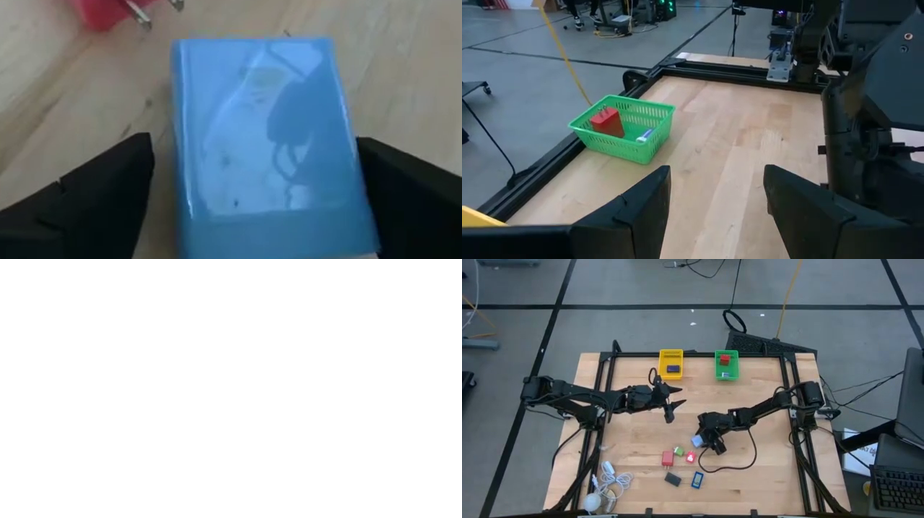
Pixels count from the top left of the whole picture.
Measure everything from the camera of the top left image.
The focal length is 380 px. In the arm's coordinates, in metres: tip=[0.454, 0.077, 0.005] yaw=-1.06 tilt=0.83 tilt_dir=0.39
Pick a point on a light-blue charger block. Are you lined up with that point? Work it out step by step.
Light-blue charger block: at (261, 129)
Where the gripper would land if lowered vertically: (246, 148)
Gap right in the picture ≈ -0.001 m
Gap up in the picture ≈ -0.003 m
Picture right, in the arm's axes = (cos(yaw), sin(yaw)) = (cos(-1.06), sin(-1.06)) = (0.489, -0.872)
Picture up, in the arm's axes = (-sin(yaw), cos(yaw)) = (0.872, 0.489)
Move = gap right * picture right + gap up * picture up = -0.001 * (0.489, -0.872) + (-0.003) * (0.872, 0.489) = (-0.003, -0.001) m
New position = tip + move = (0.454, 0.077) + (-0.003, -0.001) = (0.451, 0.076) m
Length of the move = sqrt((-0.003)^2 + (-0.001)^2) = 0.003 m
Lined up (within 0.02 m)? 0.003 < 0.02, so yes
